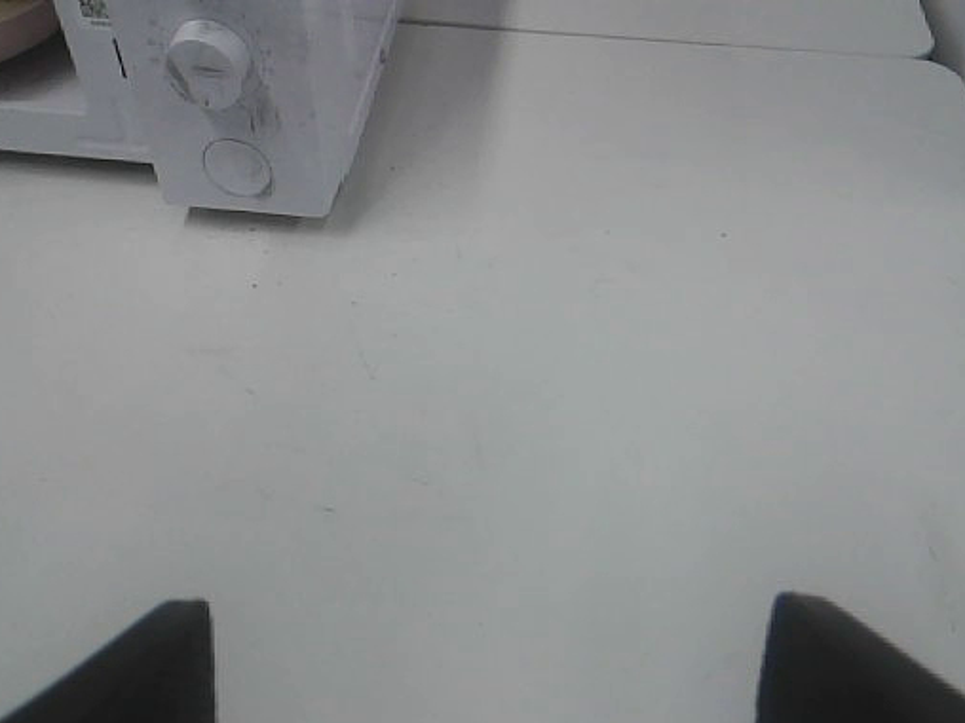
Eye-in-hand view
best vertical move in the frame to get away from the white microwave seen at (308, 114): down
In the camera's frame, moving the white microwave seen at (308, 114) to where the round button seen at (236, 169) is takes 44 mm left, 20 mm down and 30 mm forward.
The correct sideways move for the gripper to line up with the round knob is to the left.
